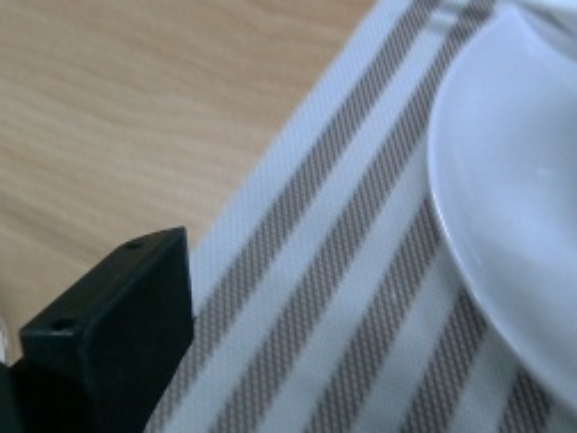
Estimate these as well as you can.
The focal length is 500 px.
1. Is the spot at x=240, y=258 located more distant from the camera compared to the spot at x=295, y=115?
nope
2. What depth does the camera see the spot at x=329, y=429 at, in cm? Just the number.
13.0
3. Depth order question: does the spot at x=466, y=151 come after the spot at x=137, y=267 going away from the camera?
yep
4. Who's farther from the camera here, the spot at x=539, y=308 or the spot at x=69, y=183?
spot at x=69, y=183
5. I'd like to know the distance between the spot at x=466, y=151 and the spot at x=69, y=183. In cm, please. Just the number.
14.1
